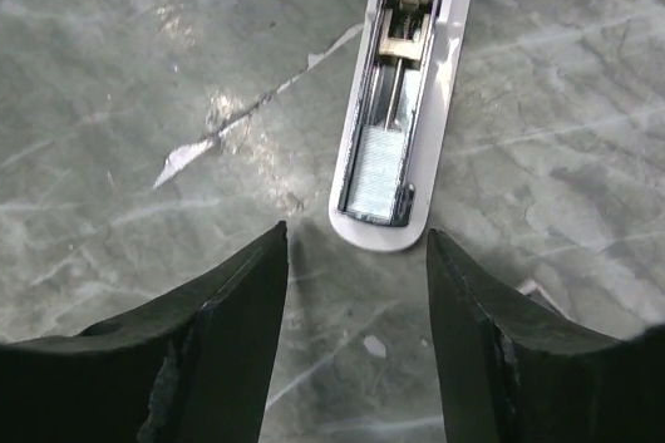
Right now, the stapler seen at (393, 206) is 0.6 in from the gripper tips.
